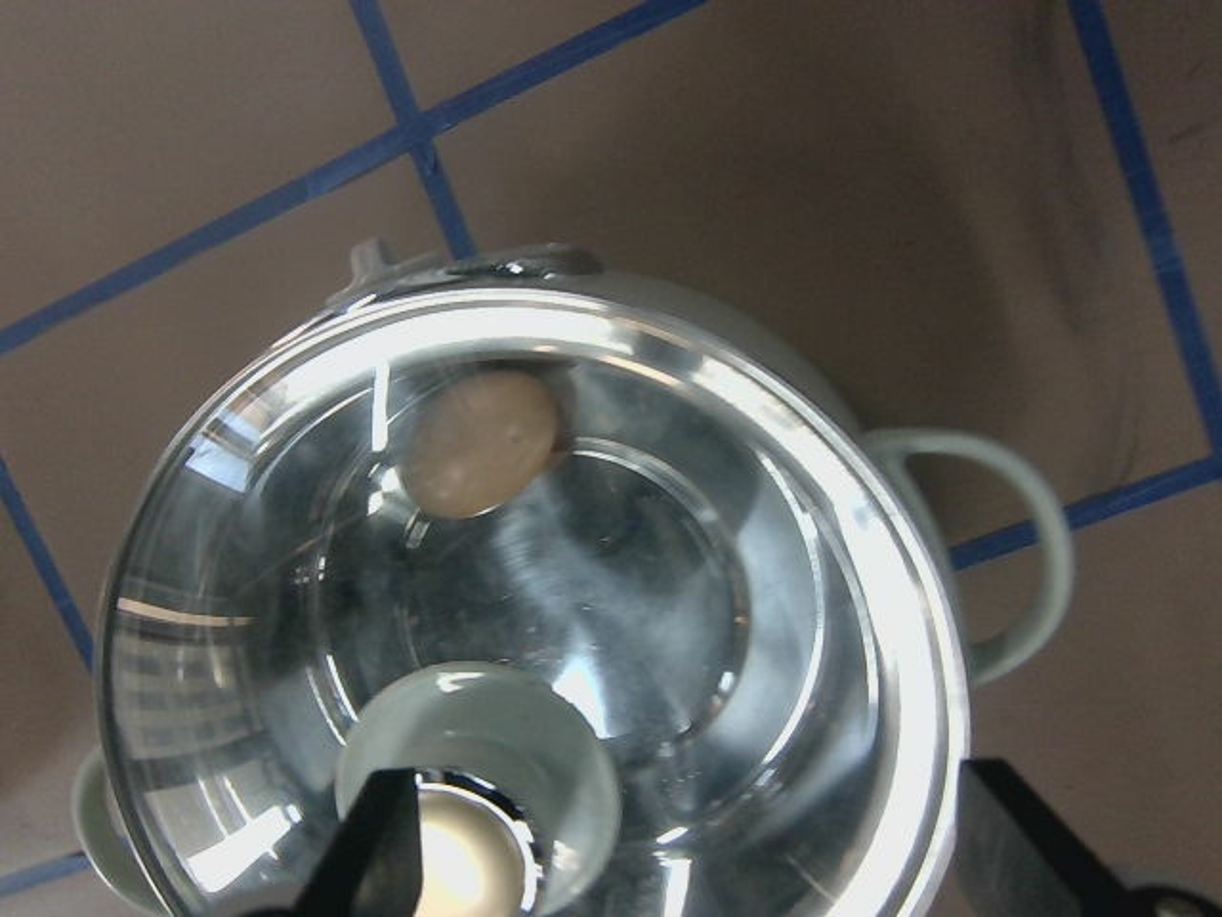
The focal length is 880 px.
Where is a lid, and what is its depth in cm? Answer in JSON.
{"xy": [537, 476], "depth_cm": 31.9}
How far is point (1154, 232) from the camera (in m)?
0.33
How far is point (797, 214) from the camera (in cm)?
35.8
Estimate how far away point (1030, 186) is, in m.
0.35
